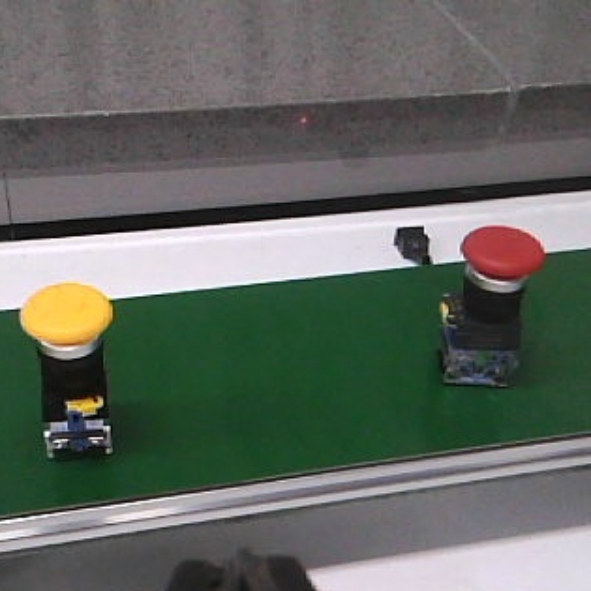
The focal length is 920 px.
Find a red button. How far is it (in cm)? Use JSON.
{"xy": [500, 252], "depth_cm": 42.5}
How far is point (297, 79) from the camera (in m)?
0.669
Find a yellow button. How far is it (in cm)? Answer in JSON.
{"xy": [66, 314], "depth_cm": 38.8}
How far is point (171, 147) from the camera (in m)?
0.649
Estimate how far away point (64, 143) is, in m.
0.630
